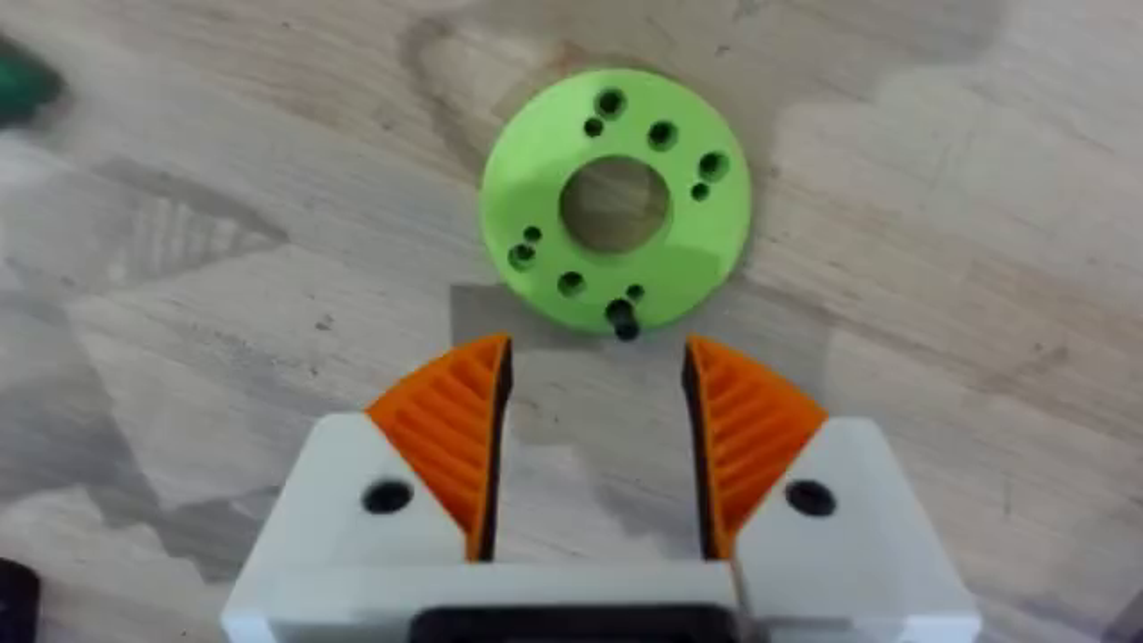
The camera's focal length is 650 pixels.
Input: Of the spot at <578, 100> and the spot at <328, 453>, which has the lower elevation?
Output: It's the spot at <578, 100>.
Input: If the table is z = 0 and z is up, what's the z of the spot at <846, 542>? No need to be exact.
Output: Its height is 16 cm.
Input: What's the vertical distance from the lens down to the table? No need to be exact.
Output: It's 23 cm up.
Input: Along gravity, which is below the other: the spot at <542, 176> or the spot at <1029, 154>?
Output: The spot at <1029, 154> is lower.
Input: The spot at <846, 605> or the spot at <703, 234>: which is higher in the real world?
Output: The spot at <846, 605> is higher.
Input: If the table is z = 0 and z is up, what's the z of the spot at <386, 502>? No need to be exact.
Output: It's 15 cm up.
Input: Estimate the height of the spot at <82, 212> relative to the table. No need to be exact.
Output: It's 0 cm up.
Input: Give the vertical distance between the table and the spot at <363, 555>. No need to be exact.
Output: Its height is 17 cm.
